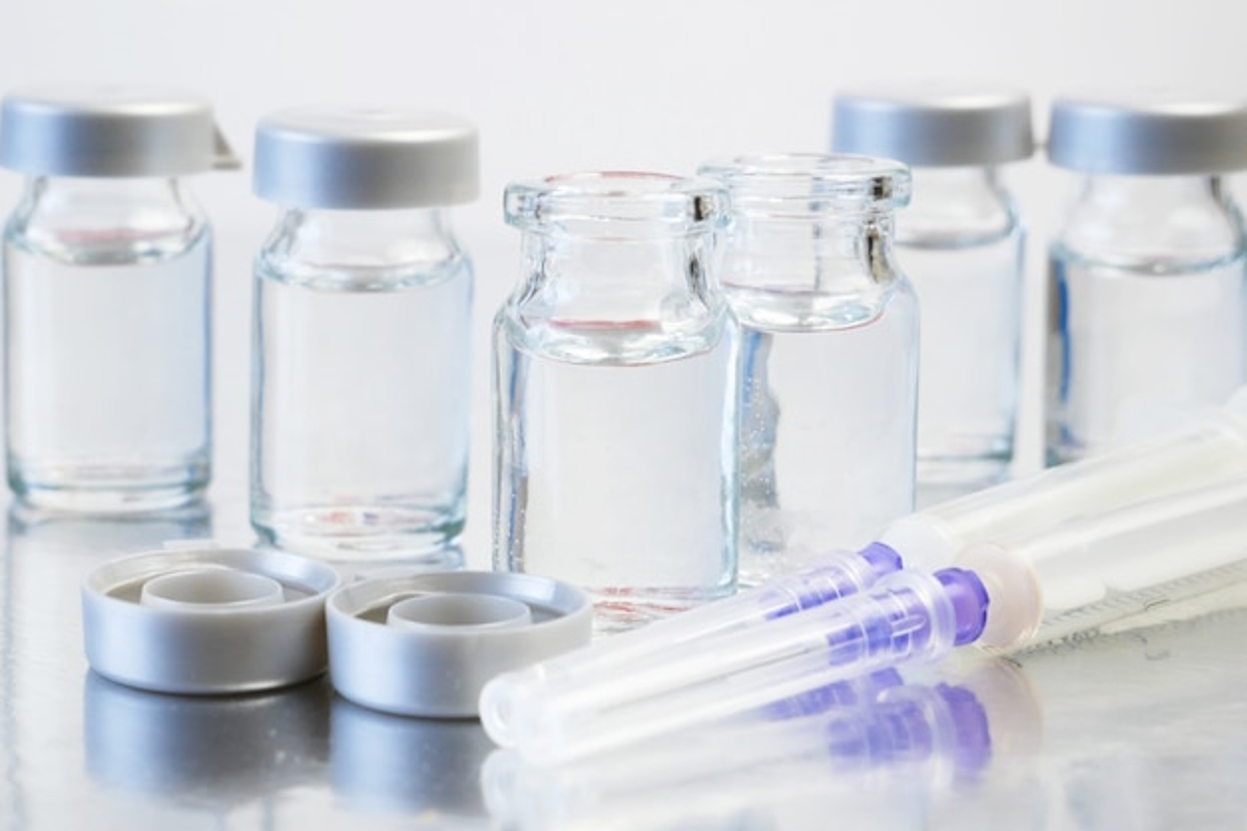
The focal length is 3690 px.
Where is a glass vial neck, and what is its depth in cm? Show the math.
Position in the image: (616, 266)
Opposite edges: (524, 264), (706, 270)
Size in pixels = sqrt((706 - 524)^2 + (270 - 264)^2) = 182 px
Actual size: about 1.6 cm
Distance = focal length * actual size / size in pixels = 3690 * 1.6 / 182 = 32.4 cm
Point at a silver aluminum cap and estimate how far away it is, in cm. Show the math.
Position in the image: (447, 636)
Opposite edges: (329, 656), (592, 610)
Size in pixels = sqrt((592 - 329)^2 + (656 - 610)^2) = 267 px
Actual size: about 2.2 cm
Distance = focal length * actual size / size in pixels = 3690 * 2.2 / 267 = 30.4 cm
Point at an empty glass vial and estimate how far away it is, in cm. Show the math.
Position in the image: (618, 397)
Opposite edges: (610, 174), (626, 624)
Size in pixels = sqrt((626 - 610)^2 + (624 - 174)^2) = 450 px
Actual size: about 4.0 cm
Distance = focal length * actual size / size in pixels = 3690 * 4.0 / 450 = 32.8 cm
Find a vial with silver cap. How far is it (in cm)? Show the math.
Position in the image: (363, 335)
Opposite edges: (355, 558), (367, 112)
Size in pixels = sqrt((367 - 355)^2 + (558 - 112)^2) = 446 px
Actual size: about 4.4 cm
Distance = focal length * actual size / size in pixels = 3690 * 4.4 / 446 = 36.4 cm
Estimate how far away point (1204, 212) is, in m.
0.39
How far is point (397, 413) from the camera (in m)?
0.36
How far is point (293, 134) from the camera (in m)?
0.35
